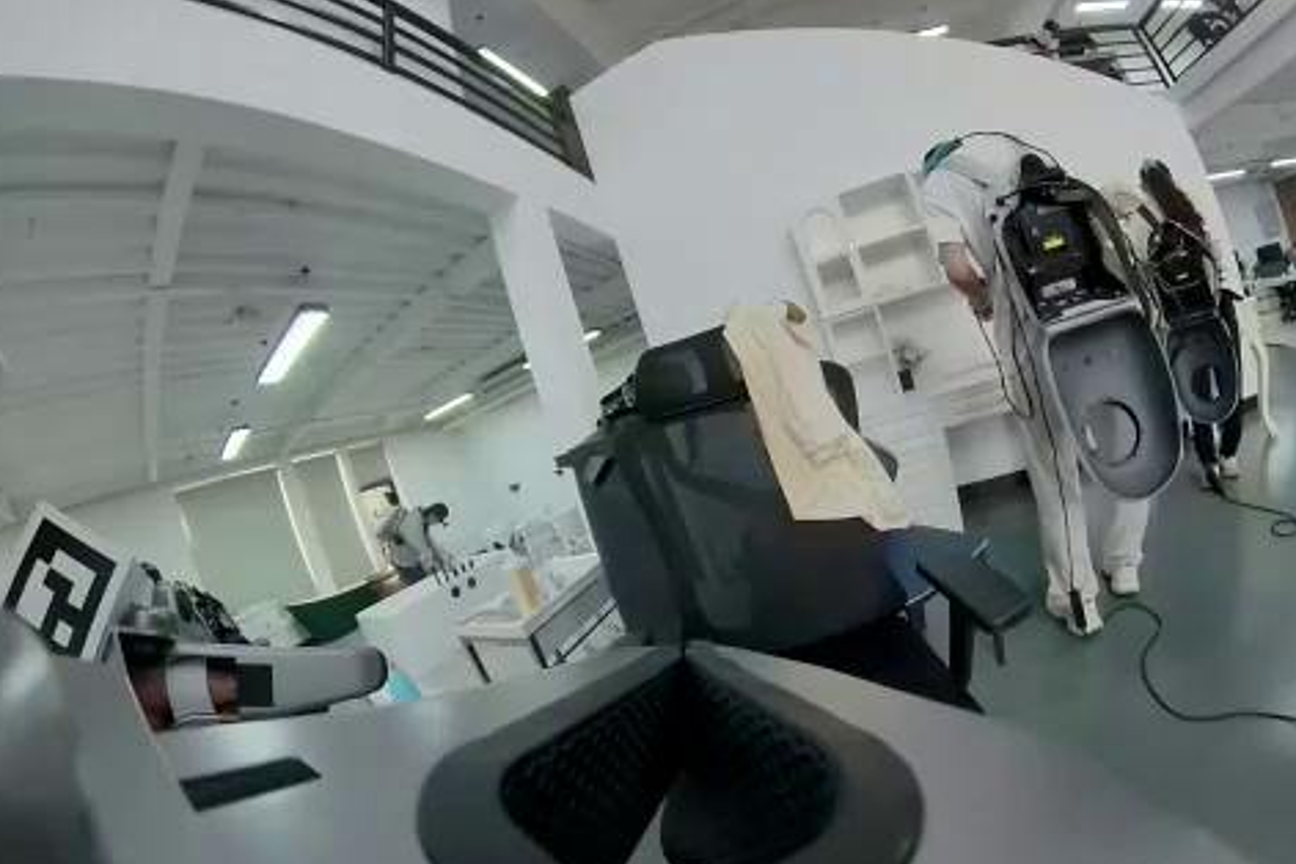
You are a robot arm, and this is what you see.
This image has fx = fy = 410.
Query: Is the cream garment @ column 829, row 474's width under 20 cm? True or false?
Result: True
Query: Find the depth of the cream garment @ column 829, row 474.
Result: The z-distance from the camera to the cream garment @ column 829, row 474 is 77.3 cm.
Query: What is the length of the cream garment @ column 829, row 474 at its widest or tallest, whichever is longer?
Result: Physically, the cream garment @ column 829, row 474 is about 46.7 cm in length.
